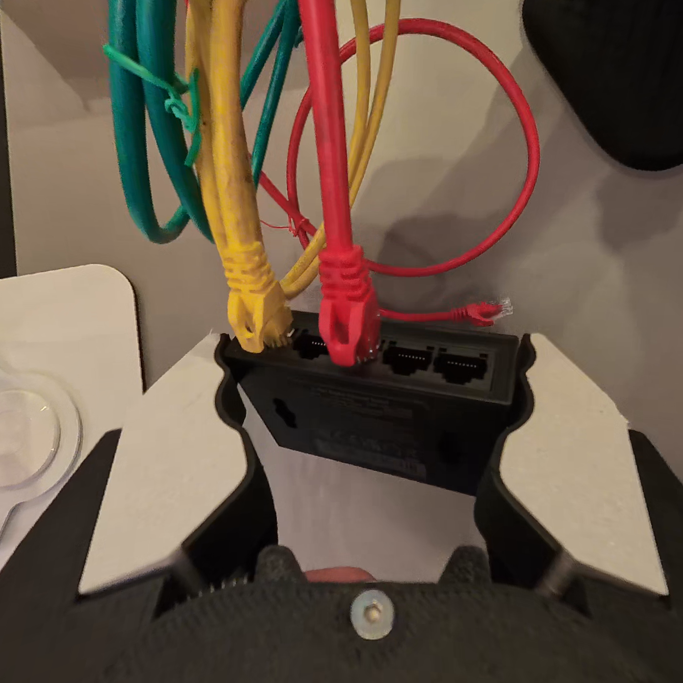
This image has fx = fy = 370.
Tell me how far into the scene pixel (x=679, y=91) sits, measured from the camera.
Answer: Maybe 24.9cm.
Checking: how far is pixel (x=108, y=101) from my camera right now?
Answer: Roughly 31.2cm from the viewpoint.
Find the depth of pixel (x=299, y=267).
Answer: 14.7cm.
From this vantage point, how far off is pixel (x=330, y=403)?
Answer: Its depth is about 11.0cm.
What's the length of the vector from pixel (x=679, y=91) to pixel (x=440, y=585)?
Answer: Estimated: 37.1cm.
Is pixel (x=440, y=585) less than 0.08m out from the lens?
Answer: Yes
